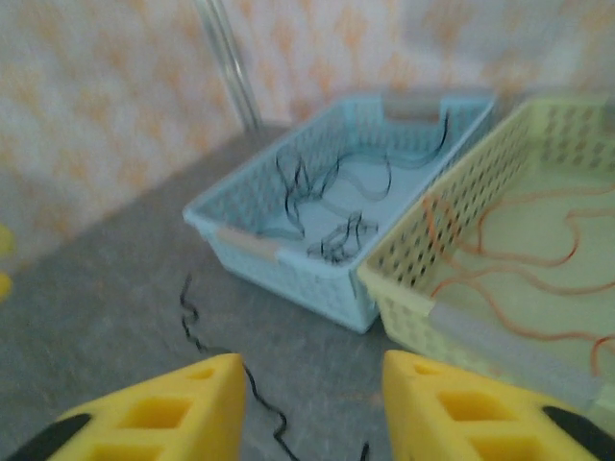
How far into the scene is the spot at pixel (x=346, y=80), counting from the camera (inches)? The depth is 22.4 in.
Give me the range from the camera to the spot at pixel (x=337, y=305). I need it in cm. Approximately 29.9 cm.
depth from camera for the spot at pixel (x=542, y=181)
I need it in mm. Looks like 387 mm.
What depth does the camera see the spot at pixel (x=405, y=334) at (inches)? It's roughly 10.7 in from the lens.
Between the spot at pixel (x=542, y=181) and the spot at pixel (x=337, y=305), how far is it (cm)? That's roughly 26.0 cm.
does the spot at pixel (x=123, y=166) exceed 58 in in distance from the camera no
